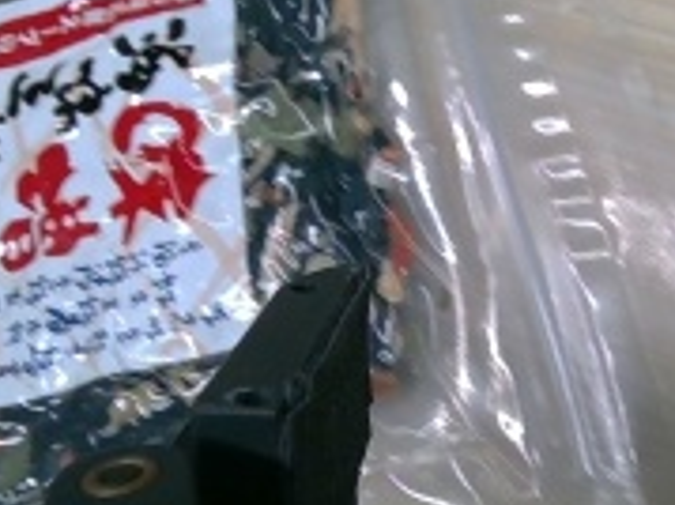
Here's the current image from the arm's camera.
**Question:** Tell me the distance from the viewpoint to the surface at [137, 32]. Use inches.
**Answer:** Approximately 7.6 inches.

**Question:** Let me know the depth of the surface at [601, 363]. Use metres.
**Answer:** 0.139 metres from the camera.

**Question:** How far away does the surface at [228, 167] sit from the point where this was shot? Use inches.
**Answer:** The depth is 6.6 inches.

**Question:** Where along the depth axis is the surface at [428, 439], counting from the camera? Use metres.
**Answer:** That's 0.147 metres.

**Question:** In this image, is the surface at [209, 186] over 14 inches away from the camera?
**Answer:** No.

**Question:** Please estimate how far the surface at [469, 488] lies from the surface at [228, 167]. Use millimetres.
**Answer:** Estimated: 78 millimetres.

